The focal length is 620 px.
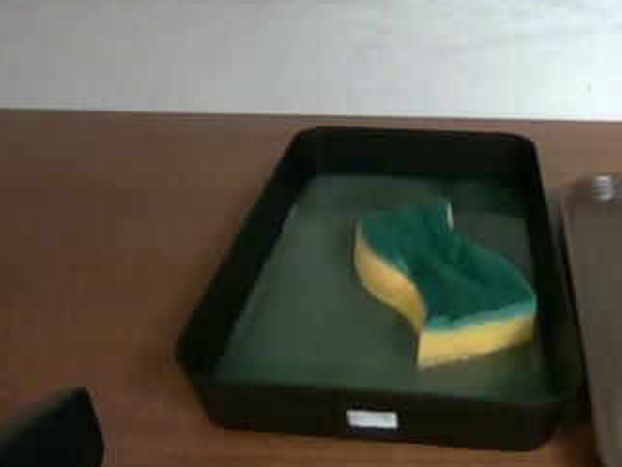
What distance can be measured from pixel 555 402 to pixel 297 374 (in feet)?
0.44

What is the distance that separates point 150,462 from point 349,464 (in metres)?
0.09

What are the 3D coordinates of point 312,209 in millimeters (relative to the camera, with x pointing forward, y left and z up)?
(469, -3, 18)

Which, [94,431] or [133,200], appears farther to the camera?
[133,200]

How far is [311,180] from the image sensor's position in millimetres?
504

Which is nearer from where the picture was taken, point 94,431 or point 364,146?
point 94,431

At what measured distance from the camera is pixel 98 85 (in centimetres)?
65.8

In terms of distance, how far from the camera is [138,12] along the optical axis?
0.61m

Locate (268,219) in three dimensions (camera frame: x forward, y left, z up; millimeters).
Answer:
(426, 27, 10)

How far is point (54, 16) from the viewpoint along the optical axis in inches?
24.59

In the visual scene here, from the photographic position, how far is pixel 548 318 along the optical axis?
329 mm

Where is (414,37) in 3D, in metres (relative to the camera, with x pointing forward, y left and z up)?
(0.568, -0.097, 0.185)

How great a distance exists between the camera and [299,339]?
0.35 meters

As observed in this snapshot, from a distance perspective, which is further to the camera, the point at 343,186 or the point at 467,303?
the point at 343,186

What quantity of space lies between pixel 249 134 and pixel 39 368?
11.74 inches

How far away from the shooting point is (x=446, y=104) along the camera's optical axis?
59.8 centimetres

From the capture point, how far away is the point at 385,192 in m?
0.48

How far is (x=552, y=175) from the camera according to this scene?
490mm

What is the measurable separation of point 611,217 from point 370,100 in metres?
0.27

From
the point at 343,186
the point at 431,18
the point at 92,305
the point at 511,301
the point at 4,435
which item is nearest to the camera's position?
the point at 4,435

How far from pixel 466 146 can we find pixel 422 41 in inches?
5.86

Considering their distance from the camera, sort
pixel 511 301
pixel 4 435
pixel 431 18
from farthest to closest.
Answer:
pixel 431 18
pixel 511 301
pixel 4 435

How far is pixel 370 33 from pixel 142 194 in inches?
9.84
